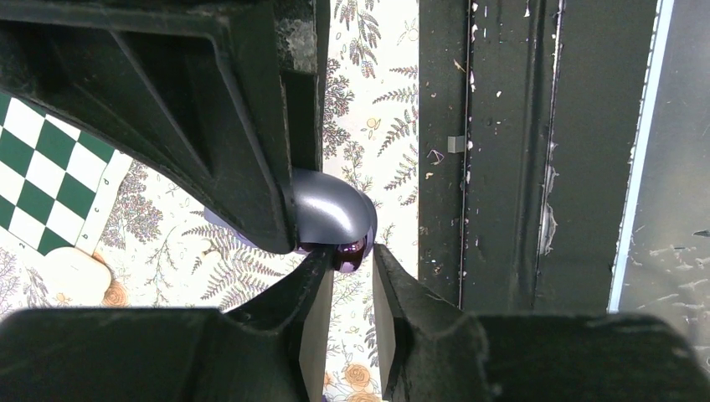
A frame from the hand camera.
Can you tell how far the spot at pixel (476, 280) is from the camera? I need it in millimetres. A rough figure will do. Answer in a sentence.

From the viewpoint of this photo, the spot at pixel (476, 280) is 320 mm away.

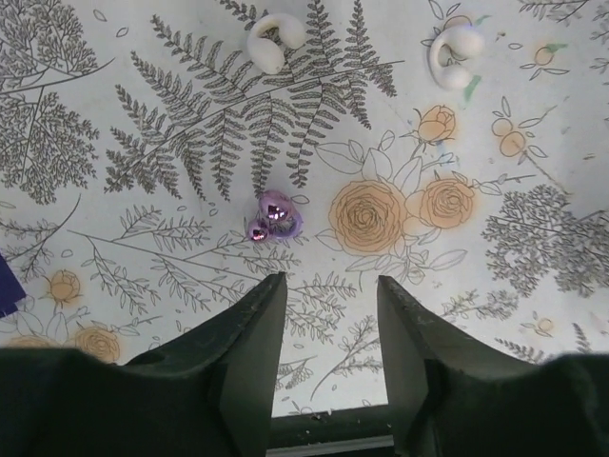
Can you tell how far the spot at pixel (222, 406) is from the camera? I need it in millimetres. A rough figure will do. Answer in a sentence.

From the viewpoint of this photo, the spot at pixel (222, 406) is 67 mm away.

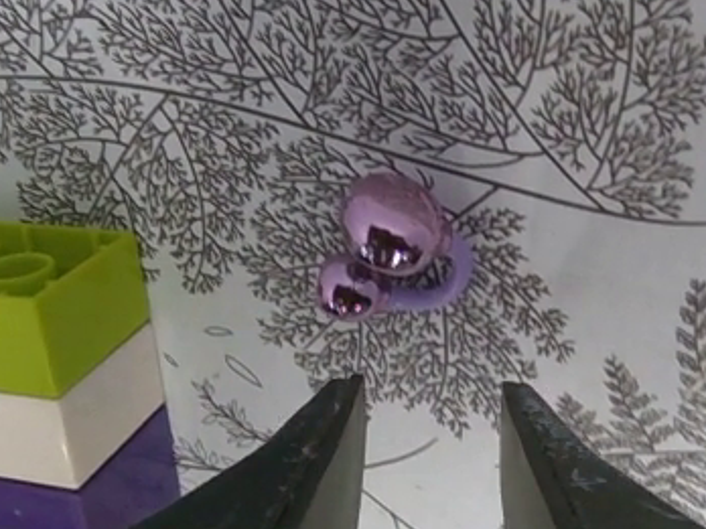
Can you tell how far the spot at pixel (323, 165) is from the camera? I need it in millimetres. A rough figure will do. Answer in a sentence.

From the viewpoint of this photo, the spot at pixel (323, 165) is 157 mm away.

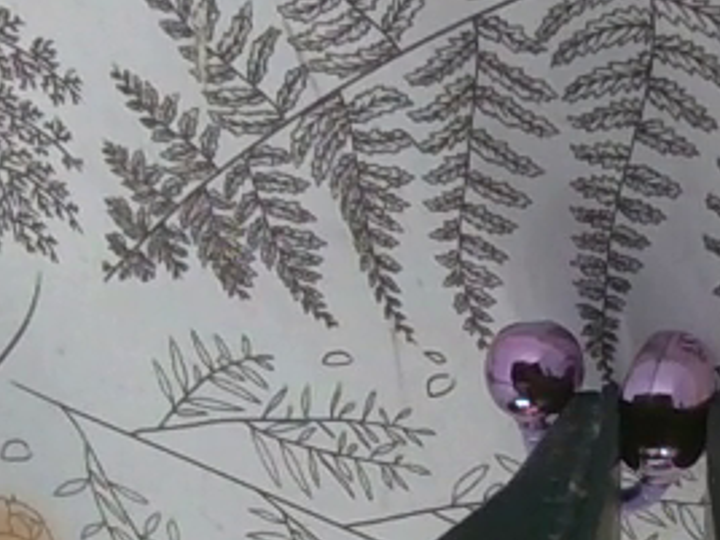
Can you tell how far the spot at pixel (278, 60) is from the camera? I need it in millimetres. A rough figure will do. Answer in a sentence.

From the viewpoint of this photo, the spot at pixel (278, 60) is 165 mm away.

